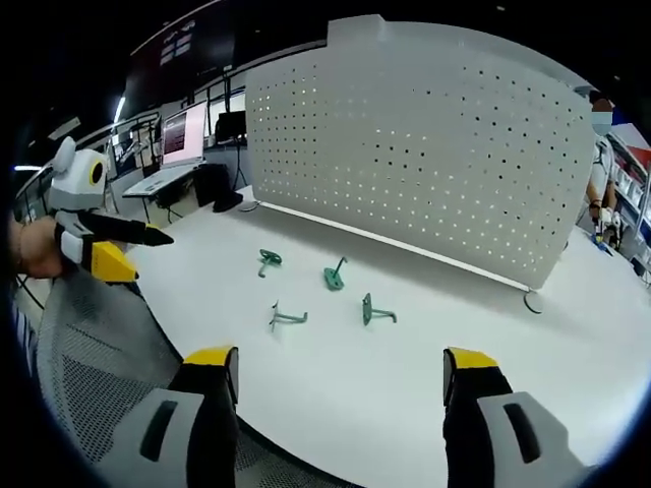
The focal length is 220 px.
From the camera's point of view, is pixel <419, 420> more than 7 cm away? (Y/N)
Y
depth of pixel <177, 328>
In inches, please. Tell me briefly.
The depth of pixel <177, 328> is 8.8 in.
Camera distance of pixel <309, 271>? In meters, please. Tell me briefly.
Seen from the camera, pixel <309, 271> lies at a depth of 0.337 m.
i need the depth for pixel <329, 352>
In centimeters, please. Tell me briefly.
Pixel <329, 352> is at a depth of 22.3 cm.
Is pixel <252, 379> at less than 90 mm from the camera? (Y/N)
N
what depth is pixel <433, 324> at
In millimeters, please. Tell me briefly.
In camera coordinates, pixel <433, 324> has a depth of 252 mm.
